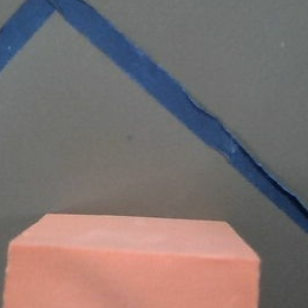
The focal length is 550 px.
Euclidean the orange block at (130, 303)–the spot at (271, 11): 11.3 centimeters.
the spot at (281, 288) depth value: 19.4 centimeters.
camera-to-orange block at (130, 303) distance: 12.9 centimeters.
